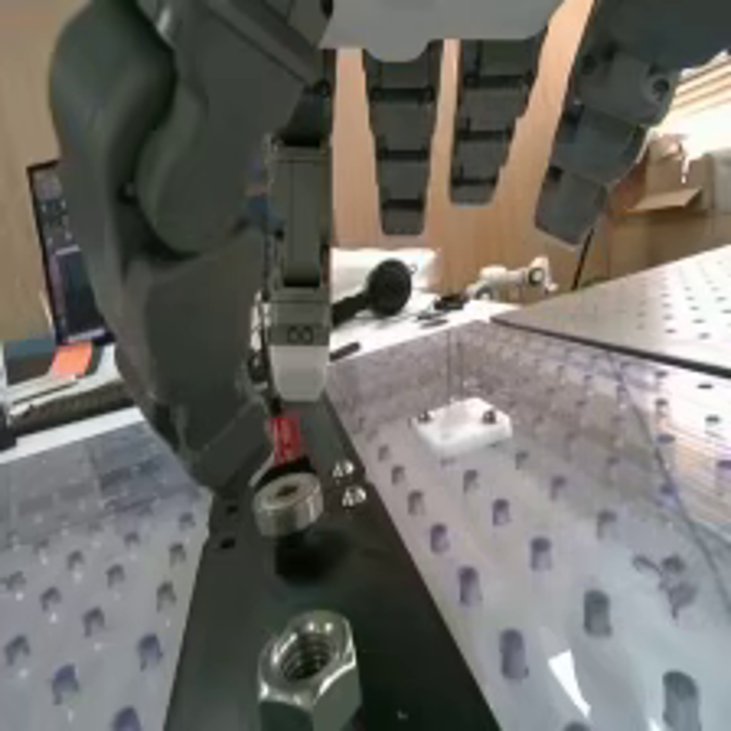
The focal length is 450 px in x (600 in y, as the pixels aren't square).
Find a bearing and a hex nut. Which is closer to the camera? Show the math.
Bearing: pixel (288, 510), depth ≈ 14.2 cm
Hex nut: pixel (311, 690), depth ≈ 7.8 cm
Comparison: 7.8 < 14.2
Closer to the camera: hex nut
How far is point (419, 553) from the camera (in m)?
0.150
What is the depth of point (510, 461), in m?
0.190
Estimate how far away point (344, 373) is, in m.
0.385
